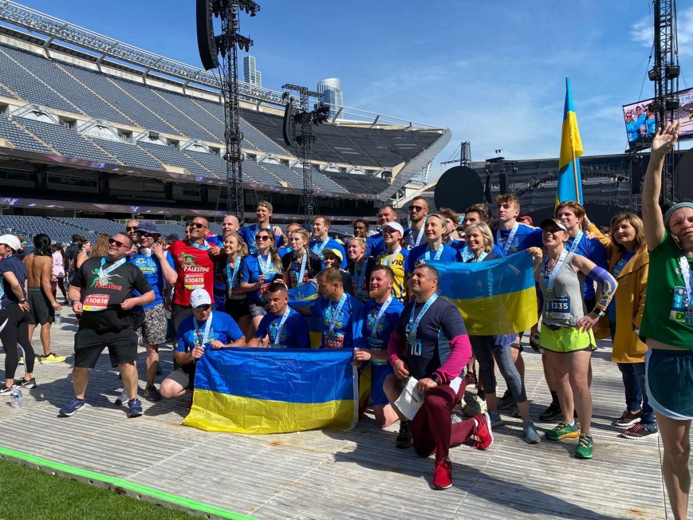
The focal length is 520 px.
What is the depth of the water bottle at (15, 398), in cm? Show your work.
Opposite edges: (16, 385), (16, 409)
True size ≈ 26.3 cm
Size in the image = 409 − 385 = 24 px
Depth = focal length × true size / size in the image = 520 × 26.3 / 24 = 569.8 cm
